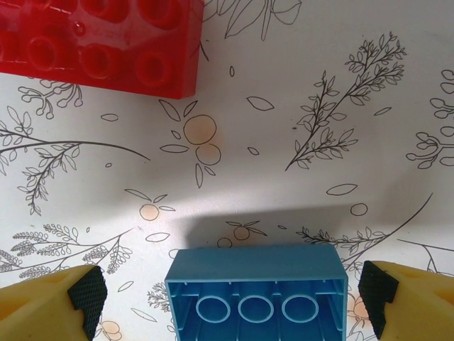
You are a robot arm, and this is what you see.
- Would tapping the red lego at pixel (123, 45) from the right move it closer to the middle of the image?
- No.
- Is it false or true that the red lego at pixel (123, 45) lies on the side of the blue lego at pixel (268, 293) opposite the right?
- True.
